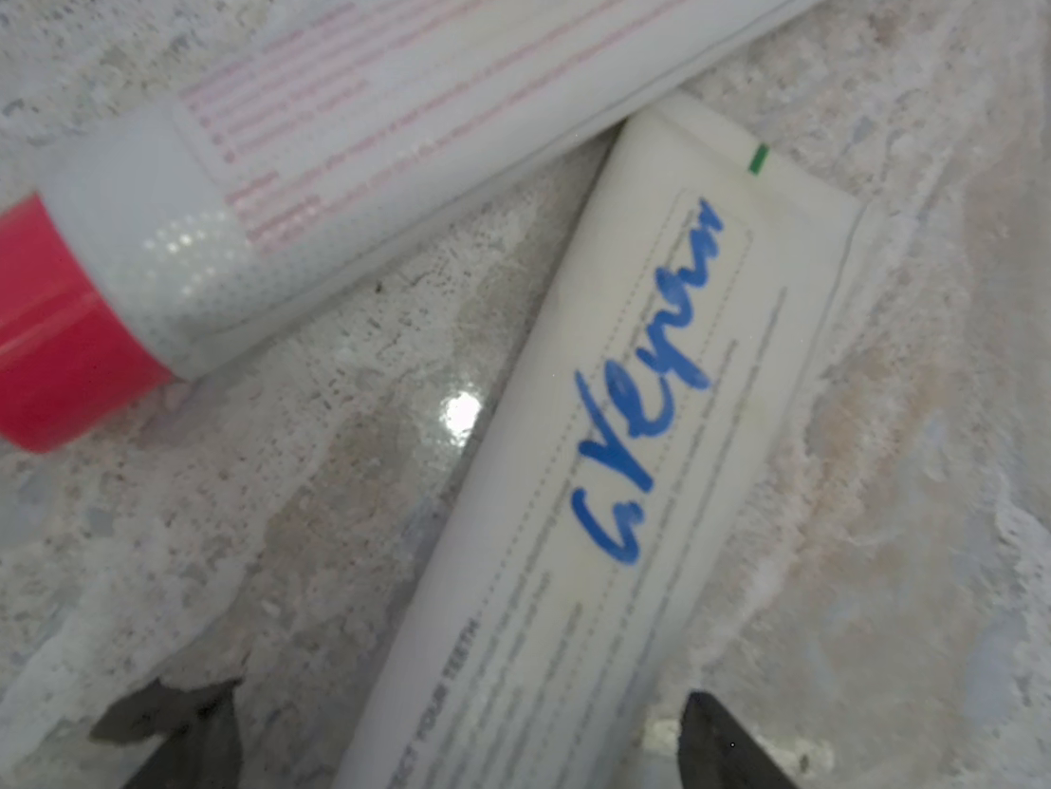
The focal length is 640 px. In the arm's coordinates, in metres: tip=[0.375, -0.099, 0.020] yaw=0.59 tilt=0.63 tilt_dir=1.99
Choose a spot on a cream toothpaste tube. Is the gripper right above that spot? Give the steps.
Cream toothpaste tube: at (590, 488)
Spot straight below the gripper: (468, 709)
Gap right in the picture ≈ 0.018 m
Gap up in the picture ≈ 0.030 m
Picture right, in the arm's axes = (cos(yaw), sin(yaw)) = (cos(0.59), sin(0.59)) = (0.831, 0.556)
Picture up, in the arm's axes = (-sin(yaw), cos(yaw)) = (-0.556, 0.831)
Move = gap right × picture right + gap up × picture up = 0.018 × (0.831, 0.556) + 0.030 × (-0.556, 0.831) = (-0.002, 0.035) m
Goal = tip + move = (0.375, -0.099) + (-0.002, 0.035) = (0.373, -0.064) m
Distance to move = √((-0.002)² + 0.035²) = 0.035 m
Lined up (within 0.02 m)? 0.035 ≥ 0.02, so no
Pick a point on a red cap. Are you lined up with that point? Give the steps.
Red cap: at (35, 325)
Spot straight below the gripper: (468, 709)
Gap right in the picture ≈ -0.055 m
Gap up in the picture ≈ 0.050 m
Picture right, in the arm's axes = (cos(yaw), sin(yaw)) = (cos(0.59), sin(0.59)) = (0.831, 0.556)
Picture up, in the arm's axes = (-sin(yaw), cos(yaw)) = (-0.556, 0.831)
Move = gap right × picture right + gap up × picture up = -0.055 × (0.831, 0.556) + 0.050 × (-0.556, 0.831) = (-0.074, 0.011) m
Goal = tip + move = (0.375, -0.099) + (-0.074, 0.011) = (0.301, -0.088) m
Distance to move = √((-0.074)² + 0.011²) = 0.075 m
Lined up (within 0.02 m)? 0.075 ≥ 0.02, so no
